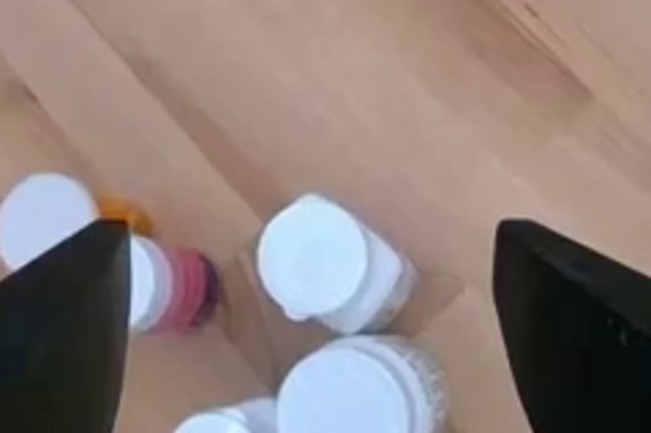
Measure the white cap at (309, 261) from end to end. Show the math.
Physical span: about 4.0 cm
Endpoints: (270, 295), (357, 220)
Span in pixels = sqrt((357 - 270)^2 + (295 - 220)^2) = 115 px
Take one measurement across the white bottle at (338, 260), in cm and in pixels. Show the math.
Physical span: about 3.9 cm
Endpoints: (295, 317), (365, 227)
Span in pixels = sqrt((365 - 295)^2 + (317 - 227)^2) = 114 px
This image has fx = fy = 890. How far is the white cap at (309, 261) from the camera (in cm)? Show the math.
Depth = focal length * physical span / span in pixels = 890 * 4.0 / 115 = 31.0 cm
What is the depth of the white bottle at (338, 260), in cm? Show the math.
Depth = focal length * physical span / span in pixels = 890 * 3.9 / 114 = 30.4 cm
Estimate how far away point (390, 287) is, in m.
0.32
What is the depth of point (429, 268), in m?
0.38
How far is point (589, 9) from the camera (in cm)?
37.9
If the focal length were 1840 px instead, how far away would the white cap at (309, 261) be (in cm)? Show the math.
Depth = focal length * physical span / span in pixels = 1840 * 4.0 / 115 = 64.0 cm
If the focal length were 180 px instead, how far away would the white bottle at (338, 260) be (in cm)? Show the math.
Depth = focal length * physical span / span in pixels = 180 * 3.9 / 114 = 6.2 cm
